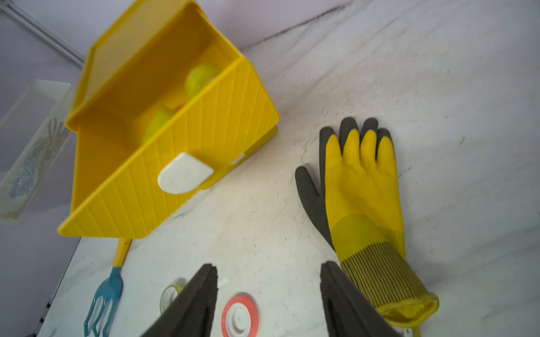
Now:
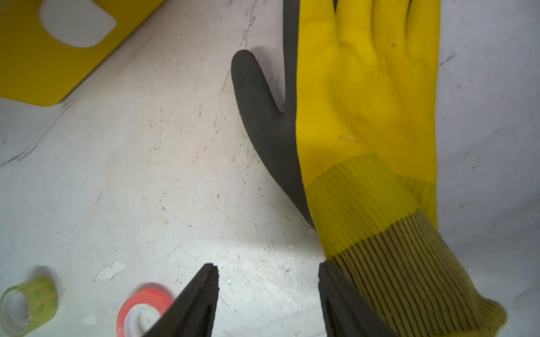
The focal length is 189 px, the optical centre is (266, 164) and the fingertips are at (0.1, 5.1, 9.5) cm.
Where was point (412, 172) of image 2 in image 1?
[389, 226]
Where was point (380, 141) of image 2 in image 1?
[367, 209]
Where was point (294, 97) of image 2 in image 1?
[324, 187]
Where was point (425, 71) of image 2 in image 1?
[387, 177]
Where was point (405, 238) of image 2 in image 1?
[375, 252]
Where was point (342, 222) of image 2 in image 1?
[346, 245]
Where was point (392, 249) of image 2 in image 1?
[369, 257]
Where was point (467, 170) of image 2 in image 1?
[430, 229]
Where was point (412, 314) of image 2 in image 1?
[380, 289]
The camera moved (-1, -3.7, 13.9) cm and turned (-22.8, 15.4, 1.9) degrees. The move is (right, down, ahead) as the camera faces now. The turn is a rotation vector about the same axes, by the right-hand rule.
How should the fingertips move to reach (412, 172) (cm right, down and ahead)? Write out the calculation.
In image 1: (389, 226)
Lens distortion: small
With the camera's turn undone = (389, 226) rotated by (22.8, -15.4, -1.9) degrees = (323, 143)
Parallax in x = 323 − 412 = -89 px
Pixels from centre = 323 − 266 = 57 px
Depth = (focal length × move right − pixels from centre × move ahead) / parallax = (189 × (-1) − 57 × 13.9) / (-89) = (-189 − 792.3) / (-89) = -981.3 / (-89) = 11.0 cm
Right of the camera = (x − centre x) × depth / focal length = (412 − 266) × 11.0 / 189 = 8.5 cm
Down from the camera = (y − centre y) × depth / focal length = (172 − 164) × 11.0 / 189 = 0.5 cm
Offset = (right, down, depth) − fingertips = (8.5, 0.5, 11.0) − (0.1, 5.1, 9.5) = (8.4, -4.6, 1.5) cm
Between the fingers? no
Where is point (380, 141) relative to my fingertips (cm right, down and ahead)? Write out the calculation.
In image 1: (367, 209)
Lens distortion: small
With the camera's turn undone = (367, 209) rotated by (22.8, -15.4, -1.9) degrees = (308, 129)
Parallax in x = 308 − 380 = -72 px
Pixels from centre = 308 − 266 = 42 px
Depth = (focal length × move right − pixels from centre × move ahead) / parallax = (189 × (-1) − 42 × 13.9) / (-72) = (-189 − 583.8) / (-72) = -772.8 / (-72) = 10.7 cm
Right of the camera = (x − centre x) × depth / focal length = (380 − 266) × 10.7 / 189 = 6.5 cm
Down from the camera = (y − centre y) × depth / focal length = (141 − 164) × 10.7 / 189 = -1.3 cm
Offset = (right, down, depth) − fingertips = (6.5, -1.3, 10.7) − (0.1, 5.1, 9.5) = (6.4, -6.4, 1.2) cm
Between the fingers? no
